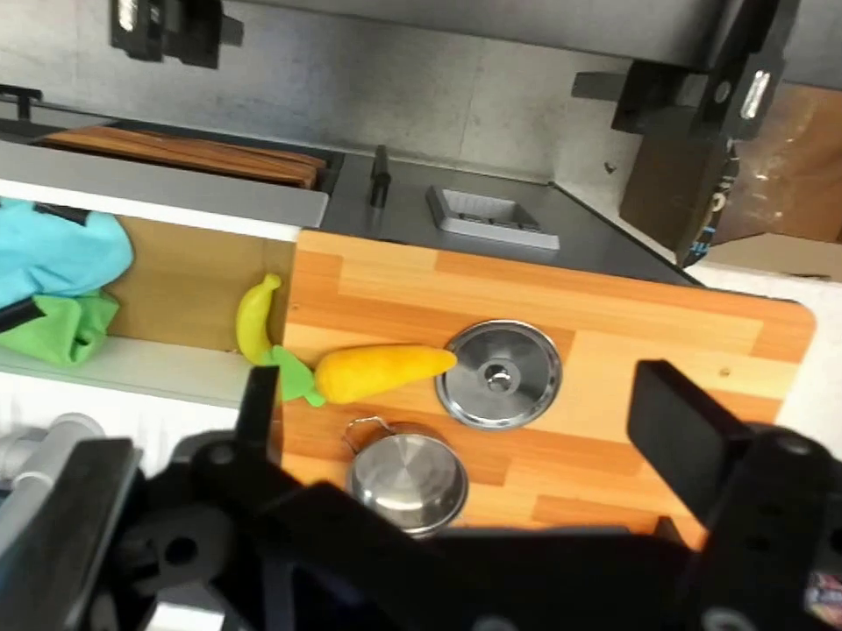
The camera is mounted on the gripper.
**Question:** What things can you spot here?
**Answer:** Metal pot, round metal lid, orange-yellow toy vegetable, toy banana, blue and green cloths, wood-patterned board, dark gripper parts.

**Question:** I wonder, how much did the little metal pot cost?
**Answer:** Can't tell from the photo.

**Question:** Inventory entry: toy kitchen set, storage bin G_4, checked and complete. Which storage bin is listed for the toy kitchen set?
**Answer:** The toy kitchen set is listed in storage bin G_4.

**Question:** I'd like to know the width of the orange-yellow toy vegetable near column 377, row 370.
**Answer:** 3.4 cm

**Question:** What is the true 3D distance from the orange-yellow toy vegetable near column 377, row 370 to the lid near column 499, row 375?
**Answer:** 10.3 cm

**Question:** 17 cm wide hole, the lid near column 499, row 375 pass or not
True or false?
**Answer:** true

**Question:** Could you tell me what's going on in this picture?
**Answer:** A dark robot gripper hovers over a toy kitchen setup with a wood-patterned surface holding a small metal pot, a lid and a toy vegetable, beside a compartment with a toy banana and cloths.

